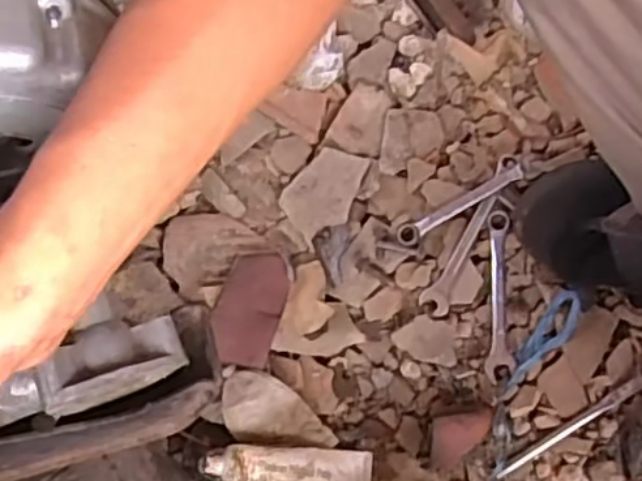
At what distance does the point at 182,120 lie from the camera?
296 millimetres

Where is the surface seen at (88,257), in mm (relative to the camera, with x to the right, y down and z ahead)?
(-85, 6, 288)

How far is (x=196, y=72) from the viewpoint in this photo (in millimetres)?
292

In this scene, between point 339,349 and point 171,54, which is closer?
point 171,54

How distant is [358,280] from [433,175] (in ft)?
0.388

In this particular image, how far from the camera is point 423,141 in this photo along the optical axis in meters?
0.694

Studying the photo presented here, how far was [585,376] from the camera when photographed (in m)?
0.606

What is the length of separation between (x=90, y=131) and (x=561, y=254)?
42.9cm

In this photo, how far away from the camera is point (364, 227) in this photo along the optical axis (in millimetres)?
672

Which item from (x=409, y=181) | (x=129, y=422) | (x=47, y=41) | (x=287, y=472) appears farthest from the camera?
(x=409, y=181)

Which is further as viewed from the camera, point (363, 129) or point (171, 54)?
point (363, 129)

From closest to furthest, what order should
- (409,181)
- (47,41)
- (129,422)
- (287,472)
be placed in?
(47,41), (129,422), (287,472), (409,181)

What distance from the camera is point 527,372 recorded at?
0.613 meters

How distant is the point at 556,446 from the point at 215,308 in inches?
11.63

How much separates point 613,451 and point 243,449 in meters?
0.288

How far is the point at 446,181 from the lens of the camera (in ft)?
2.205

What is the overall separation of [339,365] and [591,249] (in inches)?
8.91

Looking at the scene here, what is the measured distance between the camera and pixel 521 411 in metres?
0.602

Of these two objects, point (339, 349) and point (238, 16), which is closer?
point (238, 16)

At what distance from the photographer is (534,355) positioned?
2.008 ft

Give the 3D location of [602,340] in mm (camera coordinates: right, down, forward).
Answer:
(232, 83, 616)

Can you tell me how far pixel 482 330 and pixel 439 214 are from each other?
10.5 centimetres

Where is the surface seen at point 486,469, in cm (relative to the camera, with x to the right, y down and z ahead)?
(13.2, 18.3, 60.1)
